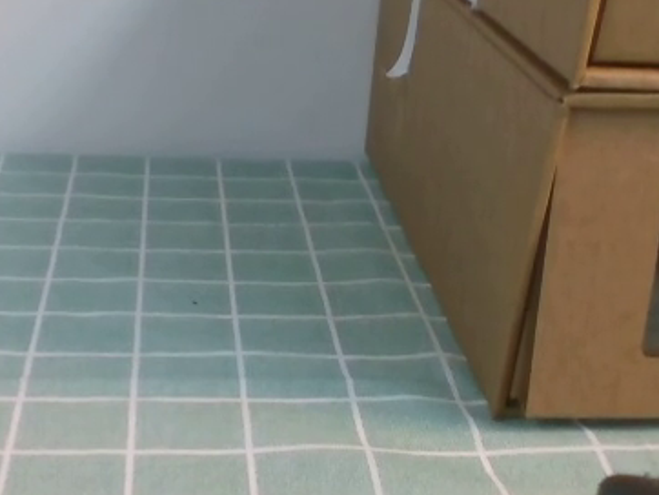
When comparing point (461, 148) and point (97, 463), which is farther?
point (461, 148)

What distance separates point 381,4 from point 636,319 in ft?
1.149

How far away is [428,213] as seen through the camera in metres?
0.625

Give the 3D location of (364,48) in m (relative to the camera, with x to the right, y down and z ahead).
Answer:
(0.024, -0.135, 0.768)

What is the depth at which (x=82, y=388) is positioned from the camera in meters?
0.488

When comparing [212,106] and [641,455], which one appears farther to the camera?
[212,106]

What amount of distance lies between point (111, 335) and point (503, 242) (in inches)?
7.61

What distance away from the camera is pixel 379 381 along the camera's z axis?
51.8 centimetres

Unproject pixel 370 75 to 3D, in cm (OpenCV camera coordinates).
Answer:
(2.8, -11.9, 77.7)

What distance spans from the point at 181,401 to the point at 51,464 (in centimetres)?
7.2

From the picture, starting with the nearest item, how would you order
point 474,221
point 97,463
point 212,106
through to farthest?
point 97,463
point 474,221
point 212,106

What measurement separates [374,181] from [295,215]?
9.4 centimetres

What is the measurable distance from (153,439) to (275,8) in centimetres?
38.2

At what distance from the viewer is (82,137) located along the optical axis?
76.7 centimetres

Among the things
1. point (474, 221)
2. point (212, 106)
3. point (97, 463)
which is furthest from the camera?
point (212, 106)

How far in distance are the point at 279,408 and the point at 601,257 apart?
15.1 cm

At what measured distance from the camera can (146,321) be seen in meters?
0.554

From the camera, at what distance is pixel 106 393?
19.09 inches

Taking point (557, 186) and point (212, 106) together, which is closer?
point (557, 186)

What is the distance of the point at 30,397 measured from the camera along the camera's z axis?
47.6cm

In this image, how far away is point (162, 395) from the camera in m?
0.488

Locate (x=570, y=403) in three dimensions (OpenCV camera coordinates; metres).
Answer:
(0.106, 0.069, 0.490)

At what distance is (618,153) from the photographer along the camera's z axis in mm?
448
